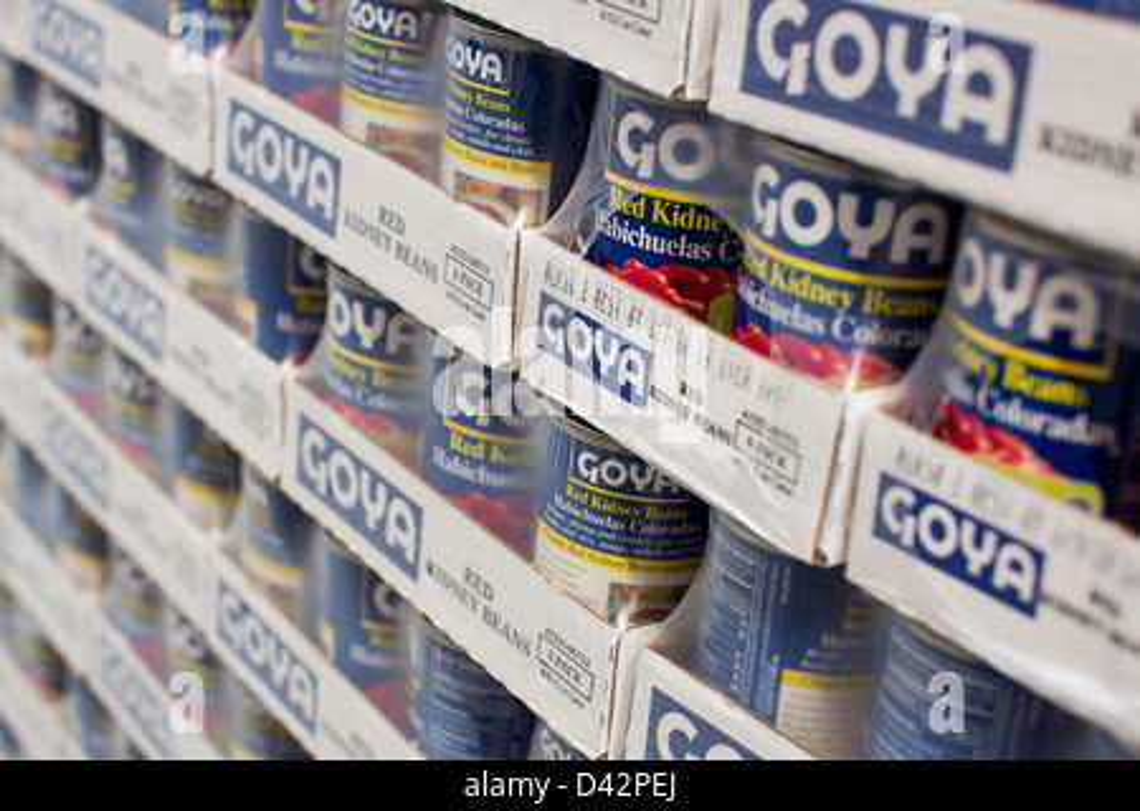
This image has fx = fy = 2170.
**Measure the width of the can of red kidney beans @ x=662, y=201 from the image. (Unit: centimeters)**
6.5 cm.

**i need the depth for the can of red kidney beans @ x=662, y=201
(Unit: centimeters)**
84.4 cm.

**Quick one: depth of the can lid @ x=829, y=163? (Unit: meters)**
0.763 m.

